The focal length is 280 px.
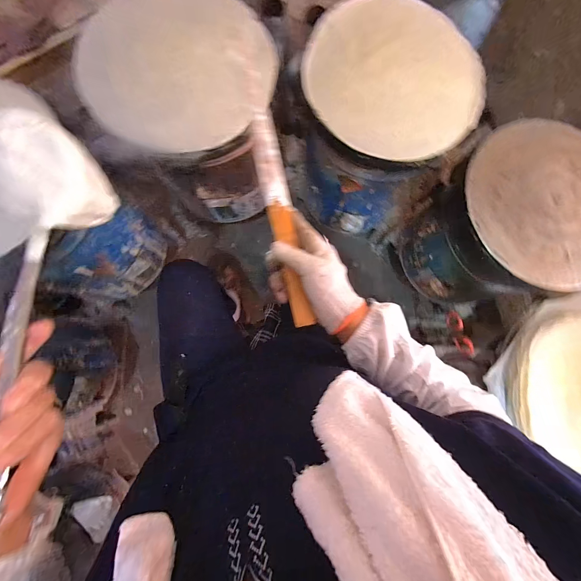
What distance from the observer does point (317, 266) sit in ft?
1.172

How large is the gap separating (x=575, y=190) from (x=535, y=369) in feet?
1.373

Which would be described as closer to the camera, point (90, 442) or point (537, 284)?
point (537, 284)

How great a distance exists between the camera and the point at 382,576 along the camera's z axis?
0.137 metres

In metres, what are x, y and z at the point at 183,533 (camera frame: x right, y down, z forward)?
(-0.134, 0.310, 0.365)

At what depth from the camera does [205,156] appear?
57.7 cm

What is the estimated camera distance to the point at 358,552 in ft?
0.493

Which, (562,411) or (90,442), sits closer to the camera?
(562,411)

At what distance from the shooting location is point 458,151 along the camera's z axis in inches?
24.02

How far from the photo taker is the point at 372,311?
0.357 m

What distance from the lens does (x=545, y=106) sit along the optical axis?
964 millimetres

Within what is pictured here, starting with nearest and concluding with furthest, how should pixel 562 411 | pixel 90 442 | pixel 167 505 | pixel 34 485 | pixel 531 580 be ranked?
pixel 531 580, pixel 34 485, pixel 167 505, pixel 562 411, pixel 90 442

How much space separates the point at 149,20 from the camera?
59.0 cm

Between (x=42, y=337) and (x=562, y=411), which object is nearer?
(x=42, y=337)

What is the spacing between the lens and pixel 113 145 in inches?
19.91

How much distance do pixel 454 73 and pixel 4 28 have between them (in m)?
1.100

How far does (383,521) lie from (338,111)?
2.225ft

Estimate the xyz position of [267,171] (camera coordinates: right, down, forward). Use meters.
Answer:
(-0.029, -0.167, 0.406)

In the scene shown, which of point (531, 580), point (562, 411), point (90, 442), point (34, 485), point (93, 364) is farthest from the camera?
point (90, 442)

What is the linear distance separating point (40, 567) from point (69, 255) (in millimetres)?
629

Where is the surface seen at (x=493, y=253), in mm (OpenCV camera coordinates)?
(442, -79, 588)

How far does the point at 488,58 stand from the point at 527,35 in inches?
6.77

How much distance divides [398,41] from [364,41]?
73mm
